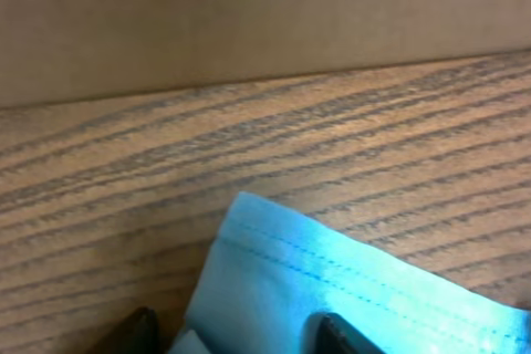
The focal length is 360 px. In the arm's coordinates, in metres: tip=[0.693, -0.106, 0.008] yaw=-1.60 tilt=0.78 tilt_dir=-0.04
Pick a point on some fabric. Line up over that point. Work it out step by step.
Fabric: pixel (289, 271)
Where the gripper would land: (236, 326)
Gap right in the image ≈ 0.015 m
Gap up in the image ≈ 0.014 m
Image right, in the arm's axes = (cos(yaw), sin(yaw)) = (cos(-1.60), sin(-1.60)) = (-0.029, -1.000)
Image up, in the arm's axes = (-sin(yaw), cos(yaw)) = (1.000, -0.029)
Move = gap right * image right + gap up * image up = 0.015 * (-0.029, -1.000) + 0.014 * (1.000, -0.029) = (0.014, -0.015) m
Target = tip + move = (0.693, -0.106) + (0.014, -0.015) = (0.707, -0.121) m
Distance to move = sqrt(0.014^2 + (-0.015)^2) = 0.021 m
Lined up to begin with (within 0.02 m)? 0.021 >= 0.02, so no
